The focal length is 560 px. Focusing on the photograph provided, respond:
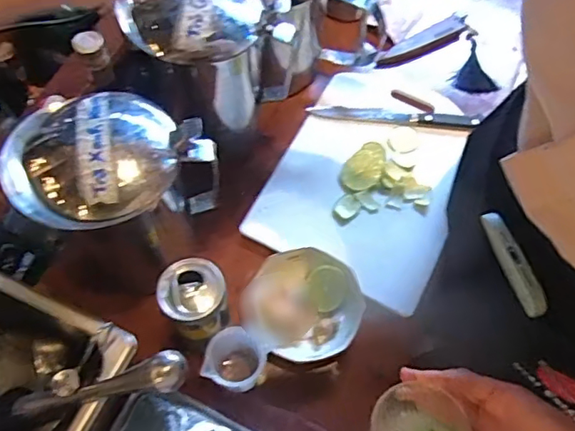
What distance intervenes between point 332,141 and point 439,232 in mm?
172

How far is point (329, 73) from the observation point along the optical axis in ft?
2.453

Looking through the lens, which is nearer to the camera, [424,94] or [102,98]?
[102,98]

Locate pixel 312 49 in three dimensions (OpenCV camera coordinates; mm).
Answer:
(32, -213, 715)

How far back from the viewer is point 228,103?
0.725 m

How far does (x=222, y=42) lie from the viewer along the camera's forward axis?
512 millimetres

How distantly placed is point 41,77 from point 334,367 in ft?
1.898

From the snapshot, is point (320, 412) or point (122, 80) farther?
point (122, 80)

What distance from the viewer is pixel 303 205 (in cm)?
66.3

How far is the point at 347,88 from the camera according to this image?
29.20 inches

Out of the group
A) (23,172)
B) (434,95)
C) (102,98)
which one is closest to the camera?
(23,172)

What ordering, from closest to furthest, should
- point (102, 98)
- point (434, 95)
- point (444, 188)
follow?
point (102, 98) → point (444, 188) → point (434, 95)

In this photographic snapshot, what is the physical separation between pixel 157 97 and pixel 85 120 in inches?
13.78

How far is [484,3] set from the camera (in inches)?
31.31

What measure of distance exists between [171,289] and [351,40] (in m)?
0.469

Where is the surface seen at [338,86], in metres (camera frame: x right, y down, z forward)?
(0.068, -0.171, 0.742)

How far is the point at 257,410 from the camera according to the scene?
1.840 feet

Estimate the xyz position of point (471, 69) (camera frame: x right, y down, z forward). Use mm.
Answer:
(257, -203, 778)

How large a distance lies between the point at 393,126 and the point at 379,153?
0.051m

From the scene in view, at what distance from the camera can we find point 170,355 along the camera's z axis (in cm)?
35.6

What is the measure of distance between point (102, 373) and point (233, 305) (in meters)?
0.203

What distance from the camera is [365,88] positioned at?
0.744 metres
